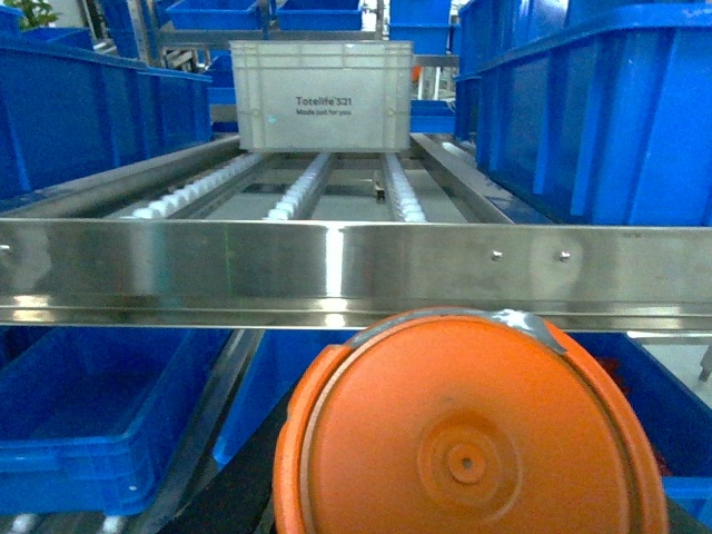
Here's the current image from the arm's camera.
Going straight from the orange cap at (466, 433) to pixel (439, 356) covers 1.2 cm.
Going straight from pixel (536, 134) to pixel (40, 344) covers 99.4 cm.
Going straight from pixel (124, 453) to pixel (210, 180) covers 43.0 cm.
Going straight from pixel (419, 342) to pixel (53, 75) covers 66.4 cm.
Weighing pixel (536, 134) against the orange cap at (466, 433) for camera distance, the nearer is the orange cap at (466, 433).
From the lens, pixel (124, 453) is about 66.1 cm away.
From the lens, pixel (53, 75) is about 54.0 cm away.
